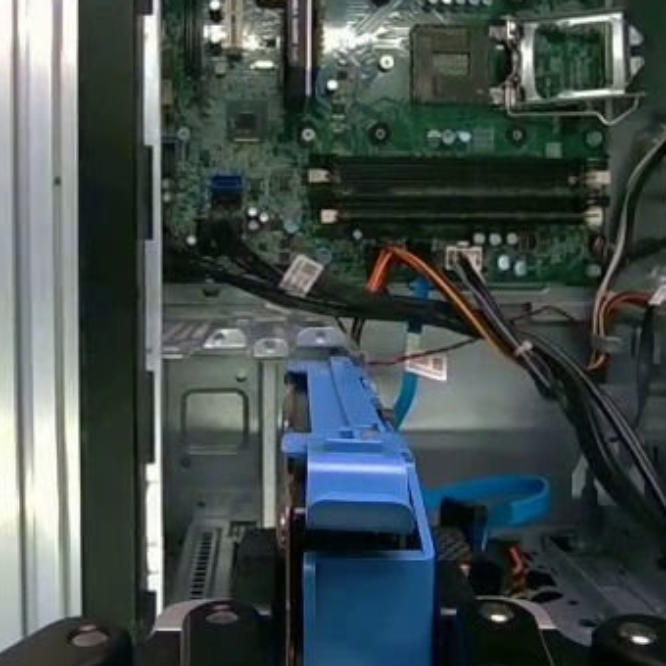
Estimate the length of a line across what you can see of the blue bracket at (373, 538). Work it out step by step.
Actual size ~ 2.1 cm
Endpoints: (306, 544), (429, 534)
Size in pixels = sqrt((429 - 306)**2 + (544 - 534)**2) = 123 px
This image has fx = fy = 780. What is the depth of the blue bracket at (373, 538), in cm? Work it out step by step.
Distance from the camera = focal length * actual size / size in pixels = 780 * 2.1 / 123 = 13.3 cm
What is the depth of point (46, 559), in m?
0.433
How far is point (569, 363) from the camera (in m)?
0.368
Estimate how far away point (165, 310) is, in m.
0.427
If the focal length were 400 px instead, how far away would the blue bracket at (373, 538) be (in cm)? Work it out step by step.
Distance from the camera = focal length * actual size / size in pixels = 400 * 2.1 / 123 = 6.8 cm
